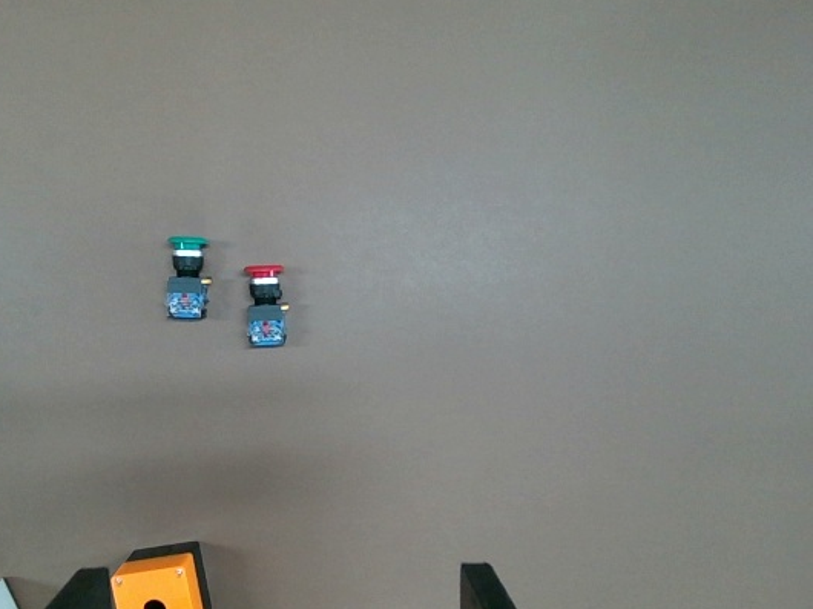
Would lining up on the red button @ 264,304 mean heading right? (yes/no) No
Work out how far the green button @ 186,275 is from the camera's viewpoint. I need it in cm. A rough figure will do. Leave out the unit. 57
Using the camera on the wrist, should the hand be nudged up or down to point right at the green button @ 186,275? up
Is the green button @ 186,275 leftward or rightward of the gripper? left
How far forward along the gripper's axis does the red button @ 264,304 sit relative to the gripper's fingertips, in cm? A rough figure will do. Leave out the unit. 42
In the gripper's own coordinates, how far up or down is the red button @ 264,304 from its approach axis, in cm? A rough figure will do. up 7
